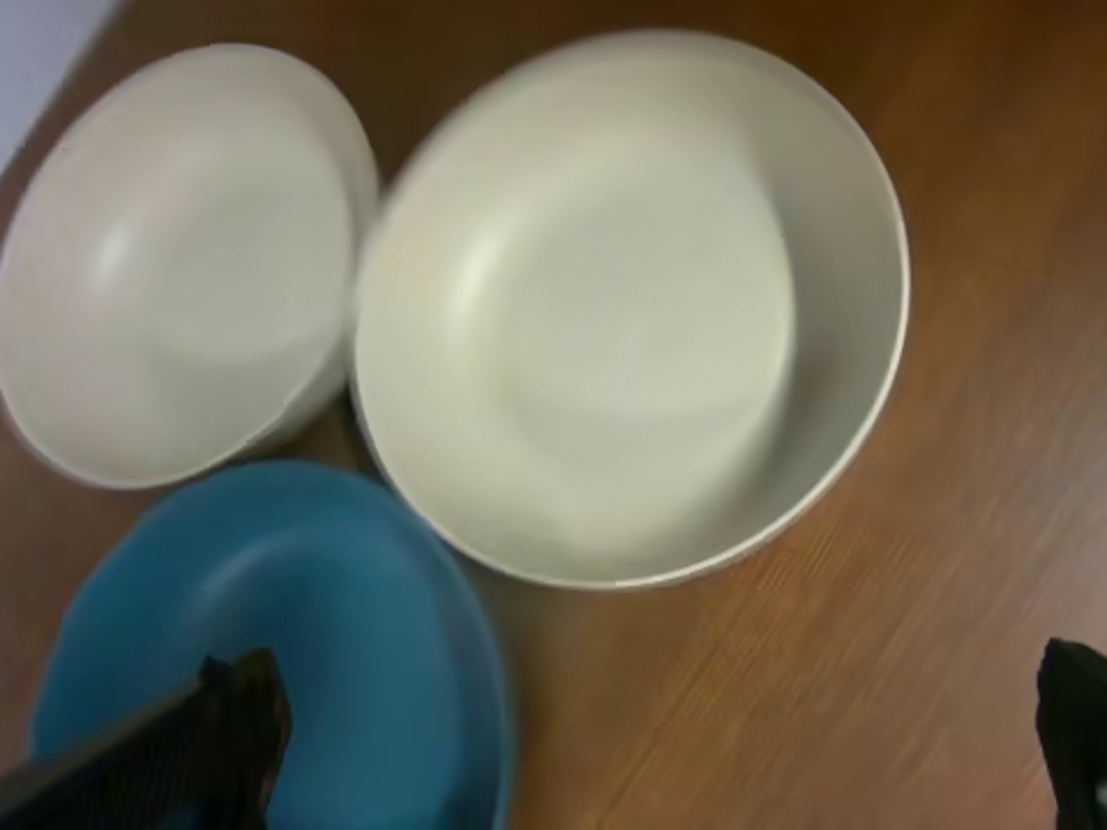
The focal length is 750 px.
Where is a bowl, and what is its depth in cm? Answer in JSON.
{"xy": [635, 266], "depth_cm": 31.6}
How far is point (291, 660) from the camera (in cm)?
31.4
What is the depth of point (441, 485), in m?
0.277
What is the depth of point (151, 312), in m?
0.378
